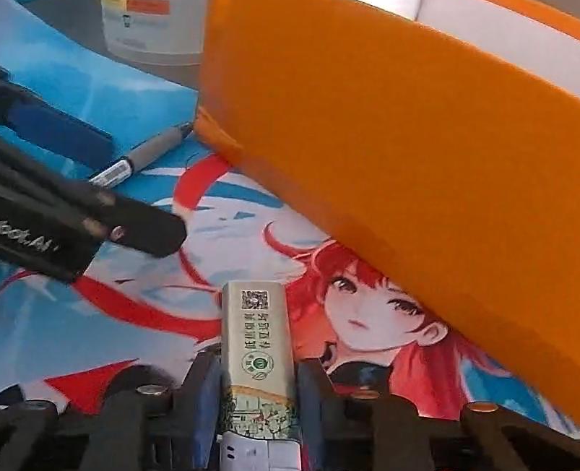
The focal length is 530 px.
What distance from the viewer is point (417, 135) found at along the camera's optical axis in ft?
0.60

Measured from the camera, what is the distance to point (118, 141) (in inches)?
10.91

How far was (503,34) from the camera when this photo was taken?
1.033 ft

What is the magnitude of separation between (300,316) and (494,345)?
0.07 metres

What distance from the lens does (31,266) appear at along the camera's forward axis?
0.461ft

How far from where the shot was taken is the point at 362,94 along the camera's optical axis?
19.5 centimetres

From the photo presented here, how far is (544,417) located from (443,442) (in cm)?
11.4

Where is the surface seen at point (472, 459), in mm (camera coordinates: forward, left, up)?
(81, -31, -37)

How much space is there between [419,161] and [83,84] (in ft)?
0.80

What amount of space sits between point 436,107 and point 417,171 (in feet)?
0.08

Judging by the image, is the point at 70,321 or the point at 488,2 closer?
the point at 70,321

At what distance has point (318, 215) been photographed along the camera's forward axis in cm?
23.8

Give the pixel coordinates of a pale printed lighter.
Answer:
[258,377]

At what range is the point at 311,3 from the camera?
0.20 m

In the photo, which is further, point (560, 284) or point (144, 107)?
point (144, 107)

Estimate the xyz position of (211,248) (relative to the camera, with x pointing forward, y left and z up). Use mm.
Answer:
(221, 32, -5)

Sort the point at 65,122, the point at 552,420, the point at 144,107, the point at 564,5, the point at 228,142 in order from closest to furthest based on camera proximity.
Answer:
1. the point at 552,420
2. the point at 65,122
3. the point at 228,142
4. the point at 144,107
5. the point at 564,5

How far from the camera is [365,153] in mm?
205
